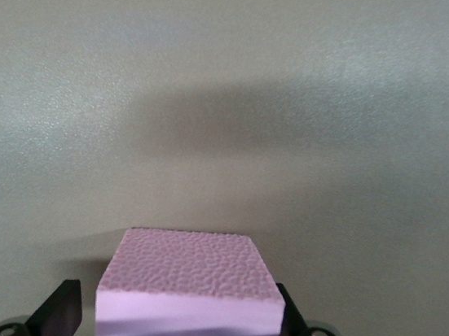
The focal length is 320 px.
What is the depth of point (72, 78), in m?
0.143
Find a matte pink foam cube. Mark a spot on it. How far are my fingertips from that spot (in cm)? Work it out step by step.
Where the fingertips would meet: pixel (174, 299), depth ≈ 16.4 cm
Matte pink foam cube: pixel (190, 302), depth ≈ 9.9 cm
Forward = object depth - fingertip depth = 9.9 - 16.4 = -6.5 cm
Right of the fingertips ≈ 0.9 cm
Down from the fingertips ≈ -2.4 cm
Total distance = √(forward² + right² + down²) = √((-6.5)² + 0.9² + (-2.4)²) = 7.0 cm
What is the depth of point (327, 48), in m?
0.143
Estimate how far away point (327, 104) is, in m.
0.147
